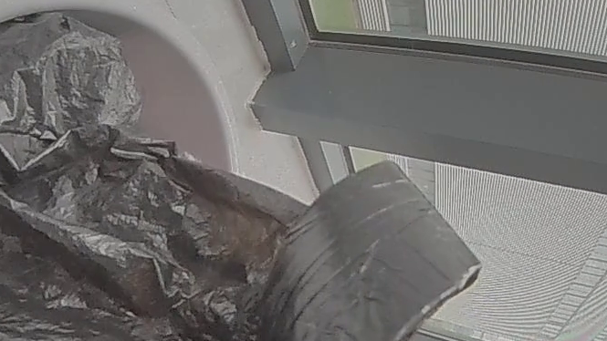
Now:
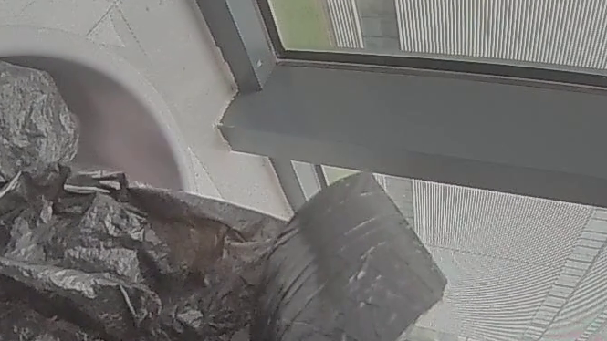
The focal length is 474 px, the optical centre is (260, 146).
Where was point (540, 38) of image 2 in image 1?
[570, 28]
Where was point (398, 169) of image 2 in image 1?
[426, 152]
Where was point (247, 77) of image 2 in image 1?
[281, 57]
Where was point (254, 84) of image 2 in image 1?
[287, 64]
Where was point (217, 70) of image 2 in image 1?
[251, 49]
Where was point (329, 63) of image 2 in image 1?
[361, 45]
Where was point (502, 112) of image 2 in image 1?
[530, 100]
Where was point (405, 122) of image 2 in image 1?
[433, 107]
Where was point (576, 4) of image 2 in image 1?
out of view
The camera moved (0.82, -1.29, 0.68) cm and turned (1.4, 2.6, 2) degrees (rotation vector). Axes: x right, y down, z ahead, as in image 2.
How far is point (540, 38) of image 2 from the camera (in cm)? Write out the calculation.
Same point in image 1: (570, 28)
Lens distortion: too large to triangulate
Depth ~ 56.7 cm
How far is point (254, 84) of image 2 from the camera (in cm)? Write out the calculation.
Same point in image 1: (287, 64)
Lens distortion: small
Corrected for the turn = (287, 64) rotated by (-1.4, -2.6, -2) degrees = (263, 75)
Parallax in x = 263 - 254 = 9 px, too small to triangulate
Depth ~ 72.9 cm
